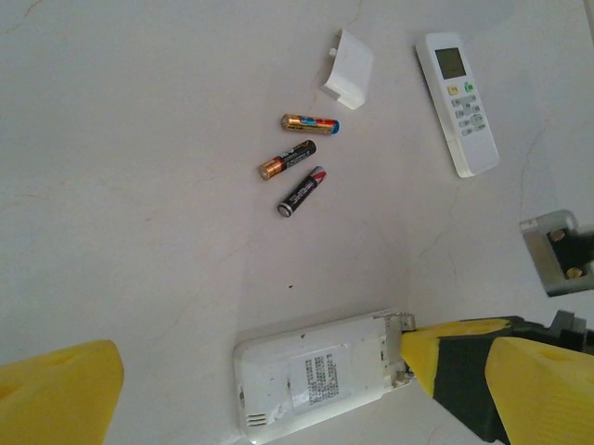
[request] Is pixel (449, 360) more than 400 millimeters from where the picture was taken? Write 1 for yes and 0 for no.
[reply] 0
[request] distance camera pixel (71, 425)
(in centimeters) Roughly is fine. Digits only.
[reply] 8
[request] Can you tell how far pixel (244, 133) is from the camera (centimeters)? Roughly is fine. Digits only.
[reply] 23
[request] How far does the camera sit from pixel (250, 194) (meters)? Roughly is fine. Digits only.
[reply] 0.22
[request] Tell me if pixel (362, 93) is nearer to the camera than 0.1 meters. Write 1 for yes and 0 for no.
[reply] 0
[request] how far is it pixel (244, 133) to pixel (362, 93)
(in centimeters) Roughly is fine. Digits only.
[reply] 10
